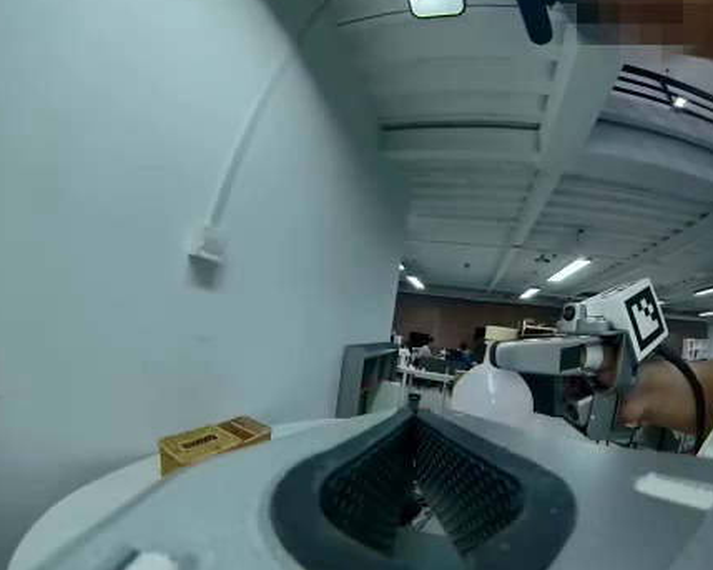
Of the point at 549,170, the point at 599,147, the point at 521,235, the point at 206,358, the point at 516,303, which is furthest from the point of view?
the point at 516,303

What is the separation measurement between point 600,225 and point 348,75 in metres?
2.920

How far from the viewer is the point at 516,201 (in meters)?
2.147

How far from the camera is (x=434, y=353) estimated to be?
4858 mm

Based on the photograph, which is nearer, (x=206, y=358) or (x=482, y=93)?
(x=206, y=358)

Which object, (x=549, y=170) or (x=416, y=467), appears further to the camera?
(x=549, y=170)

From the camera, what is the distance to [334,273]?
4.498ft

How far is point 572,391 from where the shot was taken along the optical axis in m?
0.182

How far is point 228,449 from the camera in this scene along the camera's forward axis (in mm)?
536

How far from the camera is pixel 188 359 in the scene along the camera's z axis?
0.669 m

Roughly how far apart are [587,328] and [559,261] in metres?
4.091

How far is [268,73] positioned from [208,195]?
50.2 centimetres

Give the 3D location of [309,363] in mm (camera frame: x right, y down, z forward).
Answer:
(-237, 385, 1228)

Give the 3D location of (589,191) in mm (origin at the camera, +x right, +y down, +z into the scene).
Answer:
(2047, -880, 1594)

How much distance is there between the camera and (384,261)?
82.41 inches

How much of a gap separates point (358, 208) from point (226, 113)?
962 mm

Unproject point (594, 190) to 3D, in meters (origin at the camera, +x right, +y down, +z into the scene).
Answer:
(2.064, -0.886, 1.547)

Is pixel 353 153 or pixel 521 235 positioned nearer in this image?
pixel 353 153

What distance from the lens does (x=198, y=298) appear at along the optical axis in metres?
0.694

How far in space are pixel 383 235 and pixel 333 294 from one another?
2.696 feet

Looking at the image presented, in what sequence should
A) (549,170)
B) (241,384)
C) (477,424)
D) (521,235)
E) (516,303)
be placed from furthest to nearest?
(516,303), (521,235), (549,170), (241,384), (477,424)

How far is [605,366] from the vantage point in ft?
0.505

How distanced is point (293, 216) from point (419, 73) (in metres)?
1.123
